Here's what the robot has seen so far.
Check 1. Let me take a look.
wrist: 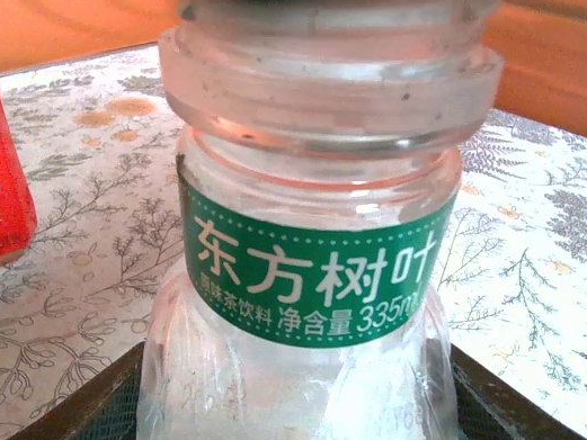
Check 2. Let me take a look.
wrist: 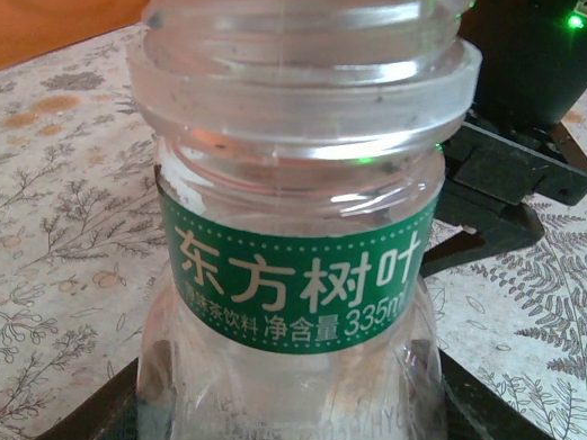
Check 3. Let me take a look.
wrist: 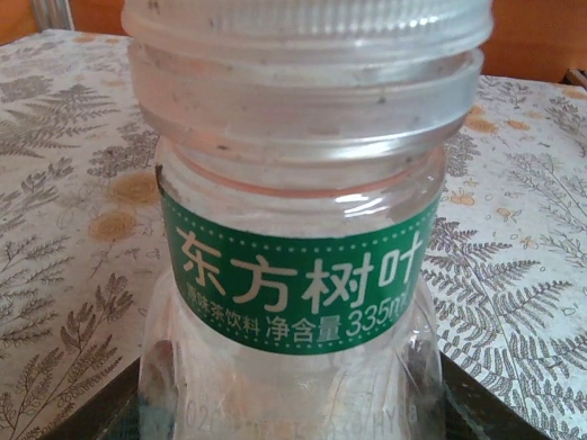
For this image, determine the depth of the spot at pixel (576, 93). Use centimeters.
Approximately 49.9 cm
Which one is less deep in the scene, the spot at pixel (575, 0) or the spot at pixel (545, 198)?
The spot at pixel (545, 198)
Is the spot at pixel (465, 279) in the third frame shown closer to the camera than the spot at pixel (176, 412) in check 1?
No
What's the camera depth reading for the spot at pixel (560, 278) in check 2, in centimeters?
Approximately 23.9 cm
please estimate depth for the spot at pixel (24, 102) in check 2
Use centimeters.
Approximately 39.6 cm
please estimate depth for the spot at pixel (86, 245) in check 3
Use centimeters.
Approximately 24.3 cm
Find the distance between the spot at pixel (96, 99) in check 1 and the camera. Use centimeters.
Approximately 38.3 cm
